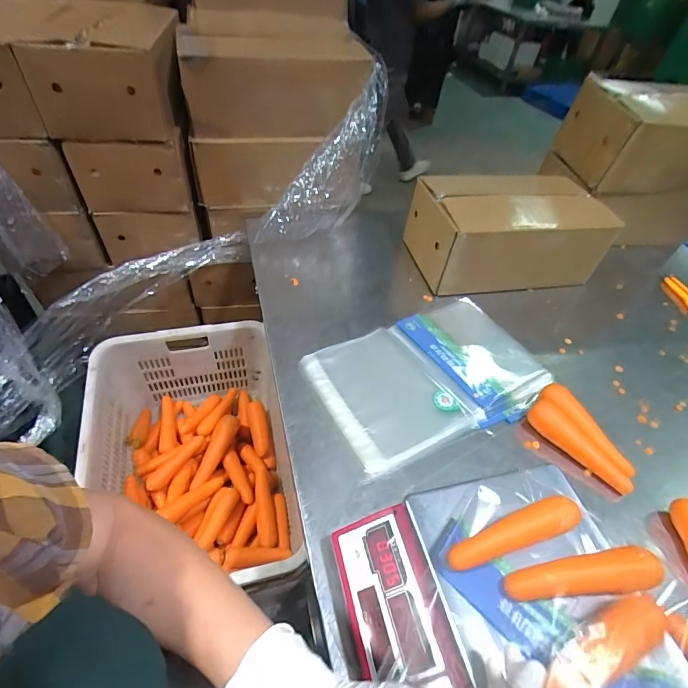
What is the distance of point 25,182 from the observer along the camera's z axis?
0.914 meters

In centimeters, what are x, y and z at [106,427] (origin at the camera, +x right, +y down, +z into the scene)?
(-53.8, 18.8, 91.7)

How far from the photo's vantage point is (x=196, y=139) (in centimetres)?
93.7

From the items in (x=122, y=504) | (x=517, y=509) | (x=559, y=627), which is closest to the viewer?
(x=122, y=504)

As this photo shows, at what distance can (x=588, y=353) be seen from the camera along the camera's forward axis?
86.9 cm

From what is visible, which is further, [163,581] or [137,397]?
[137,397]

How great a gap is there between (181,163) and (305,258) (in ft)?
1.213

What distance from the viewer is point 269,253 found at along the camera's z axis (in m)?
1.036

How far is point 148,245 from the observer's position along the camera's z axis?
109.5 cm

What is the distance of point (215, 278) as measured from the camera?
1206mm

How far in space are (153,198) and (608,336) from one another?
1.127 m

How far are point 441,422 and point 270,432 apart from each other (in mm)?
552

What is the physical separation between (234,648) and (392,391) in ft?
1.647

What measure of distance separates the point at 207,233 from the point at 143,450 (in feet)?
2.028

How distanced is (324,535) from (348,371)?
293 millimetres

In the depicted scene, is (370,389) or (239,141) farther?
(239,141)

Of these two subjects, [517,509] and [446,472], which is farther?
[446,472]

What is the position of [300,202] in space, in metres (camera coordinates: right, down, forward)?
(-0.108, -0.348, 1.002)

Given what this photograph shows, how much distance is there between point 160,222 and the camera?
41.35 inches

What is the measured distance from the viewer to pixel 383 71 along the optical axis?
1017 mm

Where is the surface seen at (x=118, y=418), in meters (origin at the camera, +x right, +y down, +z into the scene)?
(-0.531, 0.175, 0.955)

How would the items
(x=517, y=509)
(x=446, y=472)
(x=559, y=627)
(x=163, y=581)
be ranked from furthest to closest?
(x=446, y=472) > (x=517, y=509) > (x=559, y=627) > (x=163, y=581)

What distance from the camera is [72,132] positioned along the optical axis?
0.852m
